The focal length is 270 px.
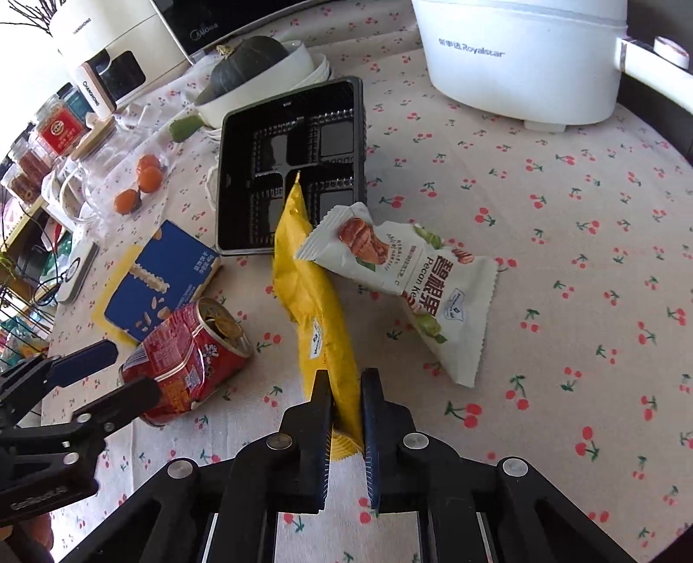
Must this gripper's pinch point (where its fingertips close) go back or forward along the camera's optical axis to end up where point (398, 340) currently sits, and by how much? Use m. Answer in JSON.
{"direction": "forward", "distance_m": 0.032}

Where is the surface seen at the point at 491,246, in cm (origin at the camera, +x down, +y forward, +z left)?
(-2.7, 17.4, -8.9)

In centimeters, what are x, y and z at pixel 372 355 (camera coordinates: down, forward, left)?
(3.5, 16.2, -1.4)

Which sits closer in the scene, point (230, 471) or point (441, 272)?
point (230, 471)

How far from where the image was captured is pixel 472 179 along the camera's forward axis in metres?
0.208

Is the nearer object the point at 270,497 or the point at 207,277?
the point at 270,497

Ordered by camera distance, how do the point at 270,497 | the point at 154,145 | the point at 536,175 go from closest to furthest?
the point at 270,497, the point at 536,175, the point at 154,145

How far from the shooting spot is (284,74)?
10.55 inches

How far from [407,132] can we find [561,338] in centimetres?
22.0

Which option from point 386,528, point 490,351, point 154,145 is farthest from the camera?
point 154,145

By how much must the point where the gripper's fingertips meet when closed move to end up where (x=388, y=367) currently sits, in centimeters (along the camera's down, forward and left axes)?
(0.3, 2.6, -2.0)

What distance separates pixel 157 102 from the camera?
1.208 ft

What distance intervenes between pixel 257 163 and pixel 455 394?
0.669 ft

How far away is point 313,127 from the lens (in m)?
0.196

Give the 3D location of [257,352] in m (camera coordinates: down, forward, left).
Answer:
(0.040, 0.191, 0.057)

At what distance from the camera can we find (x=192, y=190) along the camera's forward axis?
33.3cm

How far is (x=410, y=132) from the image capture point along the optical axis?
0.257 metres

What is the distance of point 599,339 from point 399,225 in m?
0.128

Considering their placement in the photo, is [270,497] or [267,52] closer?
[270,497]

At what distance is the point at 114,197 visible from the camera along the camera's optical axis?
36.6 cm

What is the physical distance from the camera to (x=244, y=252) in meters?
0.207

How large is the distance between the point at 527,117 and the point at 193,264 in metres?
0.308

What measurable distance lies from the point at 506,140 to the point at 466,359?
0.198 metres

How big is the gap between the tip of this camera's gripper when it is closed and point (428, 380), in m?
0.043

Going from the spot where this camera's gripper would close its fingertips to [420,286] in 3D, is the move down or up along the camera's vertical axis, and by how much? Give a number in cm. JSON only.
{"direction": "up", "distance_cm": 3.8}

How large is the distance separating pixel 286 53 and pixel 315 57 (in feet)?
0.140

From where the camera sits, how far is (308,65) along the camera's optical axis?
284 mm
